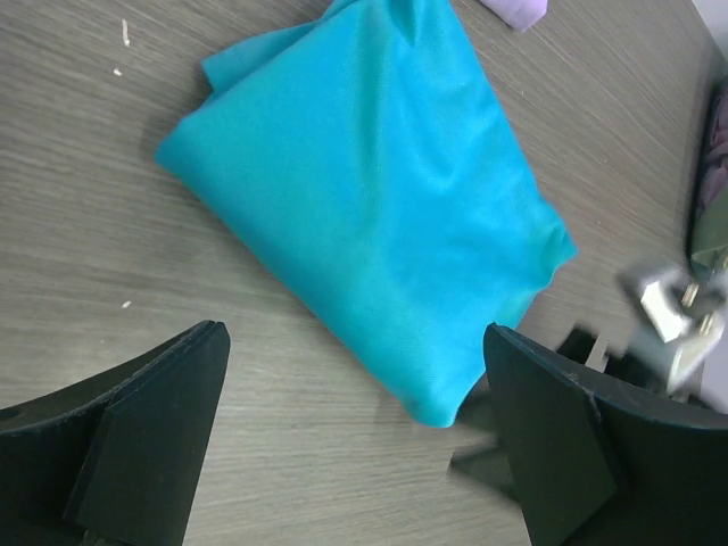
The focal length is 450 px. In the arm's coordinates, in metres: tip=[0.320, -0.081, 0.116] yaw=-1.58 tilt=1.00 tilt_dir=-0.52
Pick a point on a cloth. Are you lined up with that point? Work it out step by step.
Cloth: pixel (349, 145)
Where the gripper would land if lowered vertically: (237, 302)
Offset right in the image ≈ 0.038 m
Offset up in the image ≈ 0.076 m
Image right, in the arm's axes = (cos(yaw), sin(yaw)) = (cos(-1.58), sin(-1.58)) = (-0.009, -1.000)
Image up, in the arm's axes = (-sin(yaw), cos(yaw)) = (1.000, -0.009)
Move = offset right × image right + offset up × image up = 0.038 × (-0.009, -1.000) + 0.076 × (1.000, -0.009) = (0.076, -0.039) m
Target = tip + move = (0.320, -0.081) + (0.076, -0.039) = (0.396, -0.120) m
Length of the move = √(0.076² + (-0.039)²) = 0.085 m
Lined up (within 0.02 m)? 0.085 ≥ 0.02, so no
